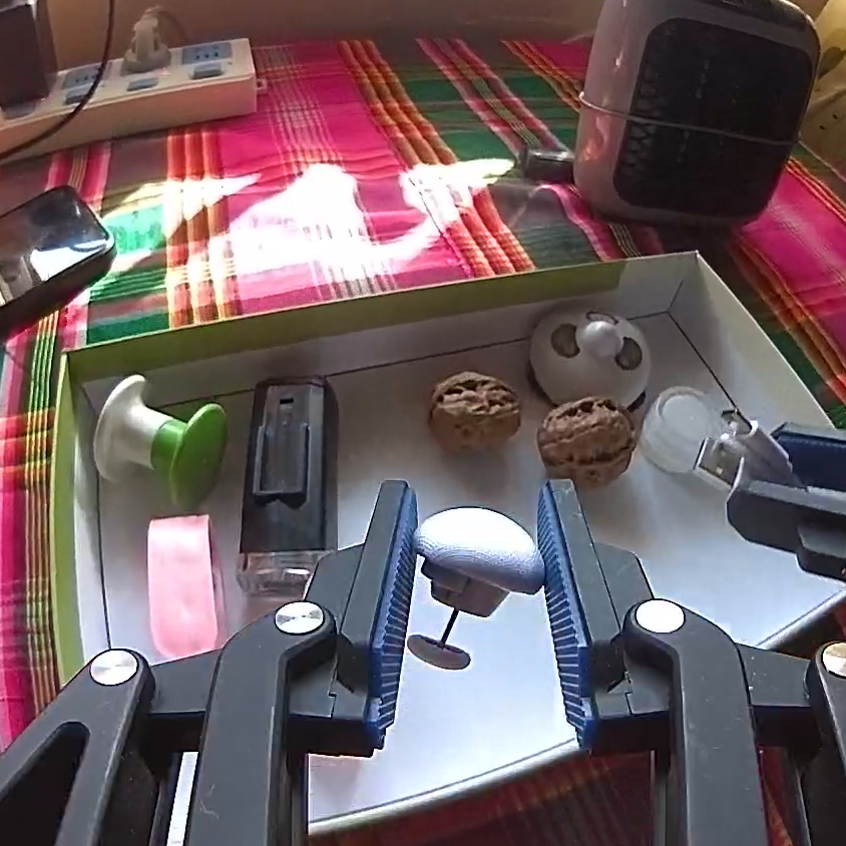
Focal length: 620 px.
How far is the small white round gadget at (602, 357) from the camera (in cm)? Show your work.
Real size ~ 4.3 cm
Edges: (528, 353), (646, 360)
Apparent size = sqrt((646 - 528)**2 + (360 - 353)**2) = 118 px
Depth = focal length * real size / apparent size = 620 * 4.3 / 118 = 22.6 cm
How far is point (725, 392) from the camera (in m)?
0.24
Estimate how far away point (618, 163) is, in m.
0.28
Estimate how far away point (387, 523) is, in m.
0.10
